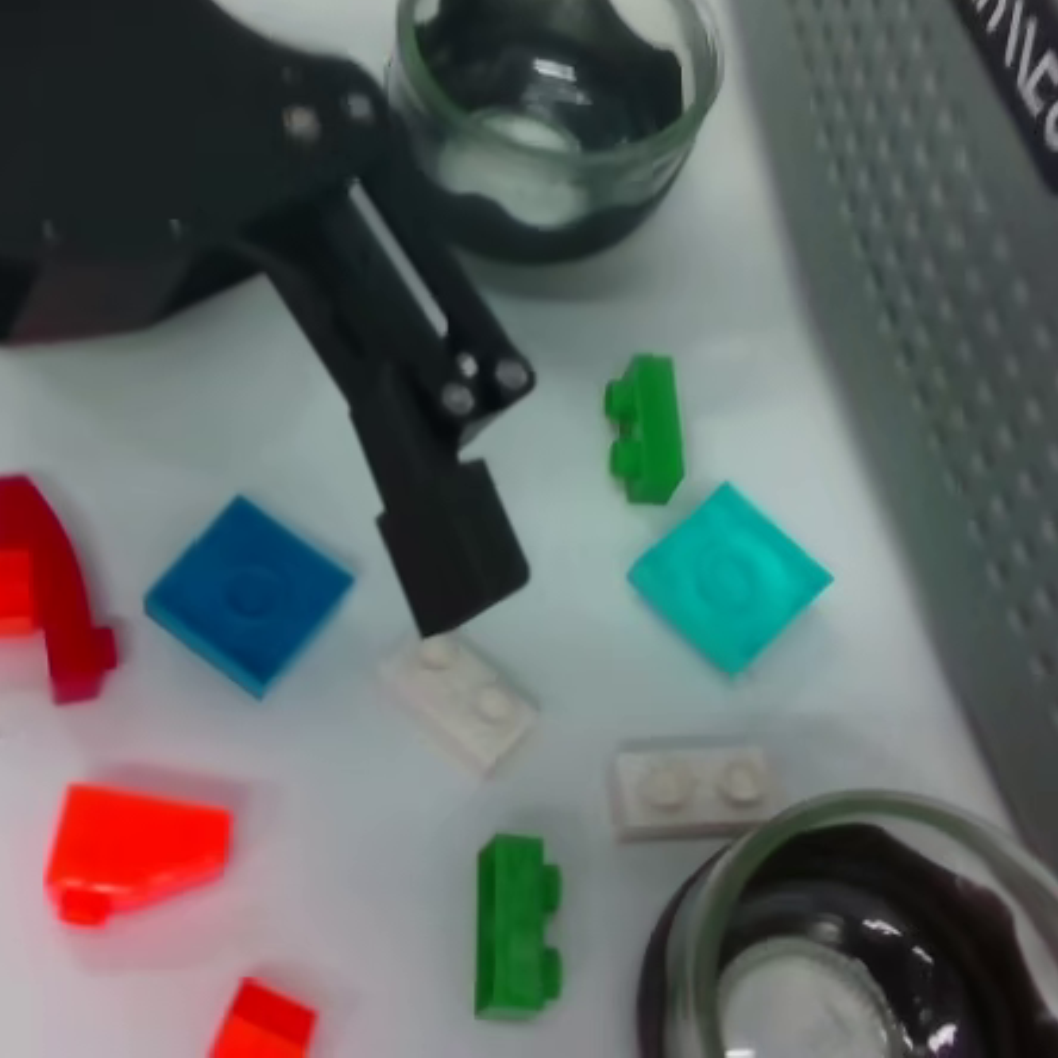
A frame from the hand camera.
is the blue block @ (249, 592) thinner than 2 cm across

no

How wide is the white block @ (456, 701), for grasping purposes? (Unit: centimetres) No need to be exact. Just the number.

2

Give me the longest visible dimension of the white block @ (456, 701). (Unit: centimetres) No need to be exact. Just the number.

3

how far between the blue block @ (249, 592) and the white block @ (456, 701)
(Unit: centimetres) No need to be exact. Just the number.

5

